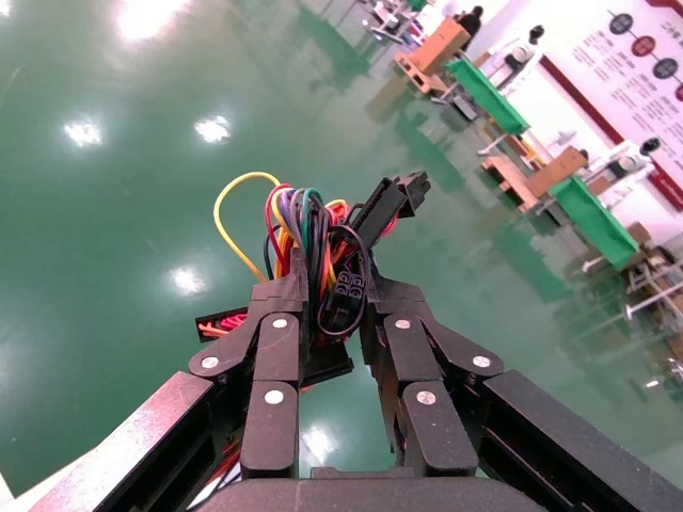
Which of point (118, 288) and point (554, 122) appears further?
point (554, 122)

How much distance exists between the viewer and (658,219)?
659.9 centimetres

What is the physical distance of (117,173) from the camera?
67.18 inches

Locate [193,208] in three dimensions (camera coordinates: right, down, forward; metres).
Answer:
(-0.614, -0.197, 1.886)

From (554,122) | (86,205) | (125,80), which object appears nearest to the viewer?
(86,205)

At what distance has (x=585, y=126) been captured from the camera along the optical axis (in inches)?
261.32

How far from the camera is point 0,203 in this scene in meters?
1.302

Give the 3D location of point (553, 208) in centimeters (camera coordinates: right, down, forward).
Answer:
(256.5, -57.8, 589.8)

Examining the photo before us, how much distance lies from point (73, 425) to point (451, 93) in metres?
5.722

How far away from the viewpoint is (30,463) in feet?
3.274

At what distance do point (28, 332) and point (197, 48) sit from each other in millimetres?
2071

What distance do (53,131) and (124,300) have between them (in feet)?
2.362

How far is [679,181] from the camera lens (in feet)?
21.448

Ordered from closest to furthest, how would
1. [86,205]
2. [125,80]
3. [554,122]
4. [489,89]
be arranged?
[86,205], [125,80], [489,89], [554,122]

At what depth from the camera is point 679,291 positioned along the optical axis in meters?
5.930

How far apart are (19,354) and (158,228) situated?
689 mm

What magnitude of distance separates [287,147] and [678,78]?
6.119m

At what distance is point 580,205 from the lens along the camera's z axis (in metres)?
5.540

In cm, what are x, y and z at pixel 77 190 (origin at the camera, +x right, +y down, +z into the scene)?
(-90.6, -22.6, 152.1)

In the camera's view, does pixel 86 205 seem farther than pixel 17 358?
Yes

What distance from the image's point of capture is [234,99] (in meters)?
2.626

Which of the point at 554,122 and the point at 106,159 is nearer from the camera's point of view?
the point at 106,159

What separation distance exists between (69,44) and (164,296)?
1301 millimetres
